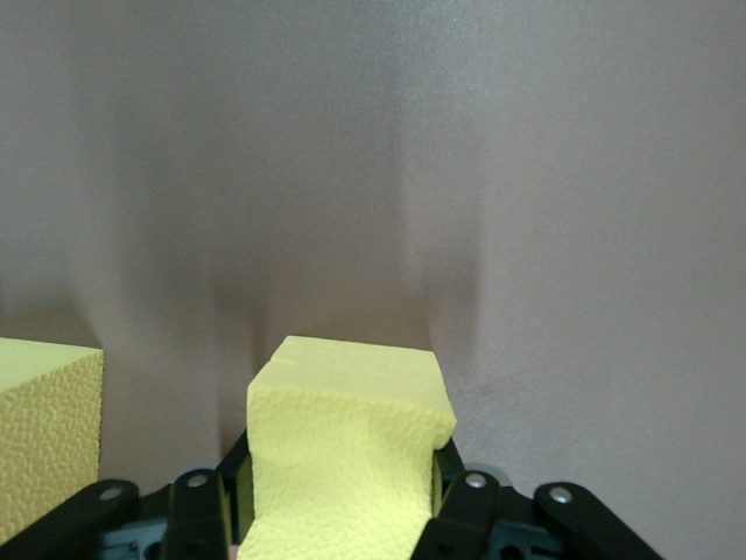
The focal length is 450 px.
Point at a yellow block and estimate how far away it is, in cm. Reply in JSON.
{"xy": [351, 417], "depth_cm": 12.7}
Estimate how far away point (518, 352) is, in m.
0.185
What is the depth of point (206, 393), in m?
0.190
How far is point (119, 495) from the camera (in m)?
0.106
